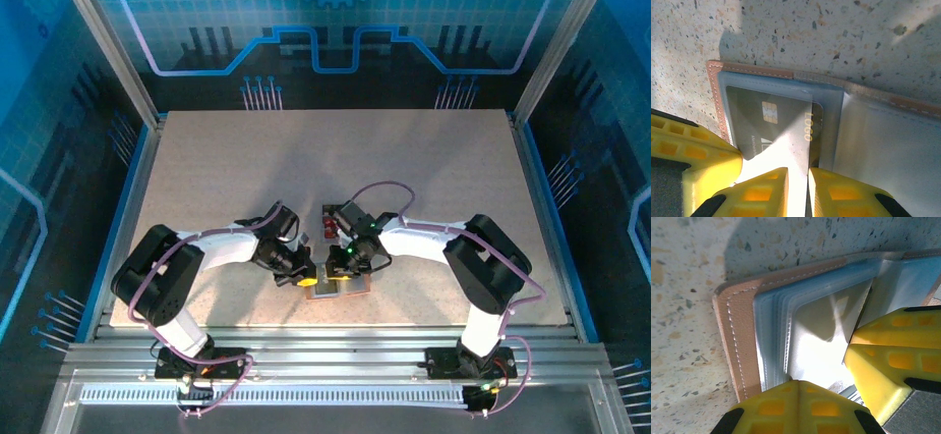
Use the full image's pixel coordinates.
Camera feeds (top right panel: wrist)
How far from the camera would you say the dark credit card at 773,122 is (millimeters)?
From the viewpoint of this photo, the dark credit card at 773,122 is 93 mm away.

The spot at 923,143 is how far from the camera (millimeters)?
The spot at 923,143 sits 64 mm from the camera.

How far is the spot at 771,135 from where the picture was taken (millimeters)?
The distance between the lens and the spot at 771,135 is 98 mm.

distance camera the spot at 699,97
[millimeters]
Judging by eye, the spot at 699,97 is 136 mm from the camera.

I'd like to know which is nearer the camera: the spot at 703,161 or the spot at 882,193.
Of the spot at 703,161 and the spot at 882,193, the camera is closer to the spot at 882,193.

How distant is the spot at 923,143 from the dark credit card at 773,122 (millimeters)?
The Euclidean distance from the dark credit card at 773,122 to the spot at 923,143 measures 66 mm.

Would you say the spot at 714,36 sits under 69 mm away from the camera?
no

